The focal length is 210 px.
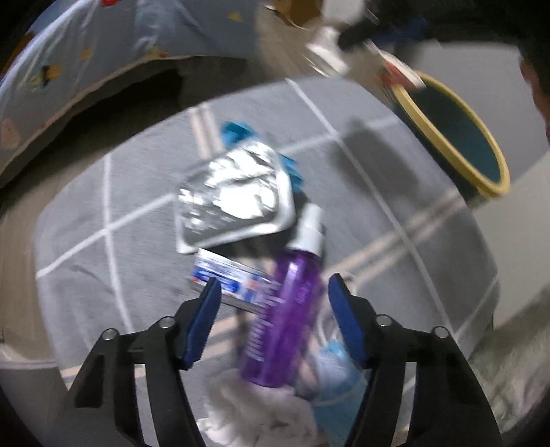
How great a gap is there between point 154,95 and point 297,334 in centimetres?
83.3

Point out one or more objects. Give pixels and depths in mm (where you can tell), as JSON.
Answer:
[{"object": "blue scrap", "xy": [237, 132], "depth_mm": 156}, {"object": "blue-and-white packet", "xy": [234, 279], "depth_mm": 140}, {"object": "crumpled foil tray", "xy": [230, 199], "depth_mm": 138}, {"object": "pale blue wrapper", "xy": [340, 392], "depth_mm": 99}, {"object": "grey checked mat", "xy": [86, 241]}, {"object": "purple spray bottle", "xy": [285, 309], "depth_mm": 116}]

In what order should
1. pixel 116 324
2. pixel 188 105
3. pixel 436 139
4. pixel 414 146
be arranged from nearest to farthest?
1. pixel 116 324
2. pixel 436 139
3. pixel 414 146
4. pixel 188 105

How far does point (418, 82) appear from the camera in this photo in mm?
107

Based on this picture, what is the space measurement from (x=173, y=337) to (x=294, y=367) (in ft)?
0.293

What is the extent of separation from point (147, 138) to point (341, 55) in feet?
0.685

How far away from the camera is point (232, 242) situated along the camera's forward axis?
0.520 feet

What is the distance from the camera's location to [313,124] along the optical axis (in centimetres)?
20.5

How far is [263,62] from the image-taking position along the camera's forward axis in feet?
2.140

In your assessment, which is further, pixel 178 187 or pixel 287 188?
pixel 178 187

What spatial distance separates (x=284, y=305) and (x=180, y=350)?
0.224ft

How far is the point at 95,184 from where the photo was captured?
0.170 metres

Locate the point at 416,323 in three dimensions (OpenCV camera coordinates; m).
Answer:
(0.121, 0.083, 0.137)

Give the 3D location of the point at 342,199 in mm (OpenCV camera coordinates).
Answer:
(58, -24, 175)

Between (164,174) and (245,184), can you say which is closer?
(245,184)

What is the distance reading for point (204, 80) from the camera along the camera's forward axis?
1.518 ft

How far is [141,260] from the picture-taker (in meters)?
0.149

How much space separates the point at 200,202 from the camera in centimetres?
14.7
